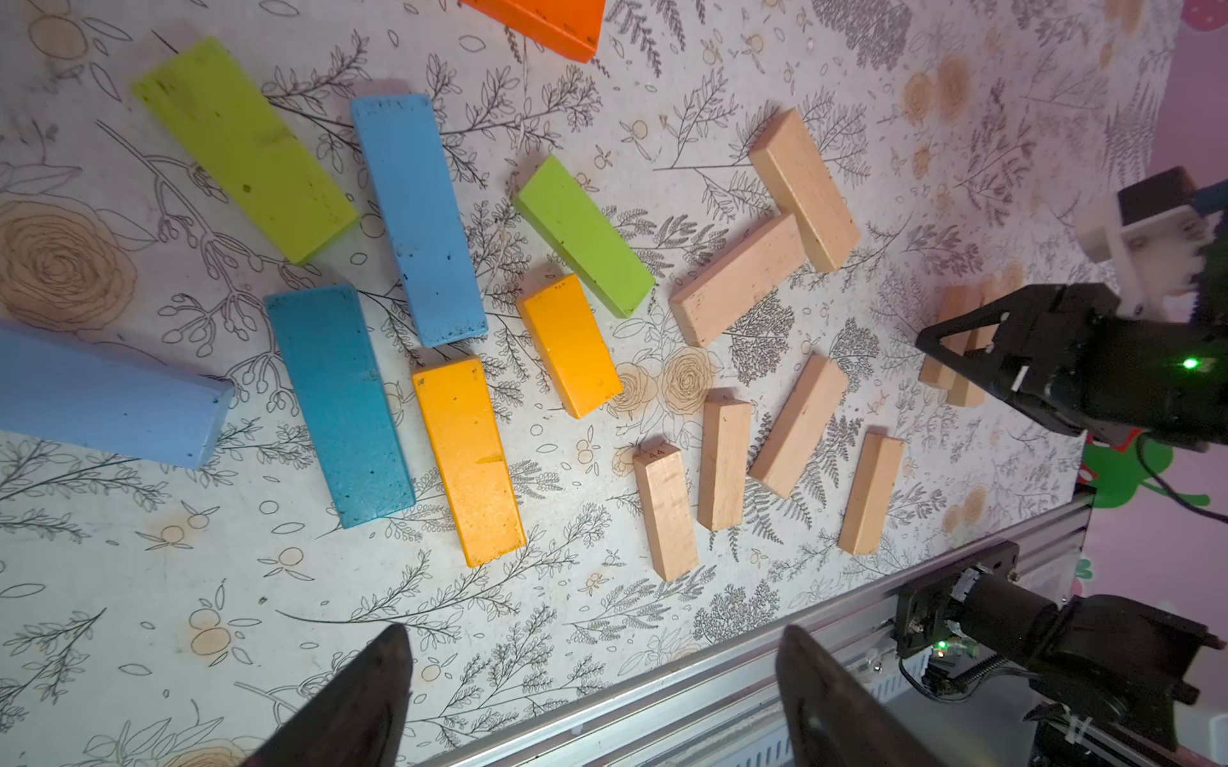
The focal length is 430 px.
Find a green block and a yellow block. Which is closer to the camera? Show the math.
Green block: at (198, 91), depth ≈ 13.6 cm
Yellow block: at (454, 395), depth ≈ 18.5 cm
Comparison: 13.6 < 18.5
Closer: green block
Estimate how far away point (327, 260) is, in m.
0.170
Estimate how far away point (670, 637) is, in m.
0.284
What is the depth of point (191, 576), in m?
0.169
